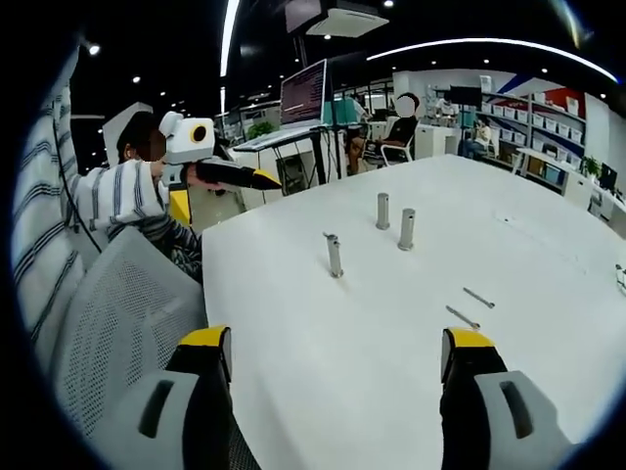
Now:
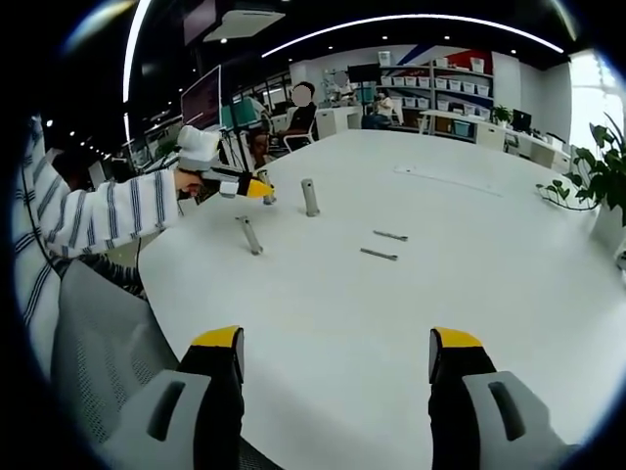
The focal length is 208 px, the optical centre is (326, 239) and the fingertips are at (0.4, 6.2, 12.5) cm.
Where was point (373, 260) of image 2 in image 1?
[456, 322]
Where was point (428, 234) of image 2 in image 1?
[515, 305]
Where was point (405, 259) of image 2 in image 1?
[485, 330]
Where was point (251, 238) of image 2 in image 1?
[334, 259]
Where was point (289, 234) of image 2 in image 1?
[376, 264]
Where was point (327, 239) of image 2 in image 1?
[415, 283]
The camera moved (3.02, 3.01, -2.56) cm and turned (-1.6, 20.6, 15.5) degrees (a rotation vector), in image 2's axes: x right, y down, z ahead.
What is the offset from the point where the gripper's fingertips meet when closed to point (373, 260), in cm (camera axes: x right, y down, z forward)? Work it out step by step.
Same point in image 1: (456, 322)
Lens distortion: too large to triangulate
Depth by eye ~ 26.2 cm
Right of the camera ~ 6.1 cm
Down from the camera ~ 2.7 cm
From the fingertips = (right, down, depth) - fingertips = (6.1, 2.7, 26.2) - (0.4, 6.2, 12.5) = (5.7, -3.5, 13.7) cm
Is that point where the fingertips would close? no
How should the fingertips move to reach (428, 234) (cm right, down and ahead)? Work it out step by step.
Same point in image 1: (515, 305)
Lens distortion: too large to triangulate
Depth by eye ~ 28.6 cm
Right of the camera ~ 15.4 cm
Down from the camera ~ -0.7 cm
From the fingertips = (right, down, depth) - fingertips = (15.4, -0.7, 28.6) - (0.4, 6.2, 12.5) = (15.0, -6.9, 16.1) cm
Is that point where the fingertips would close? no
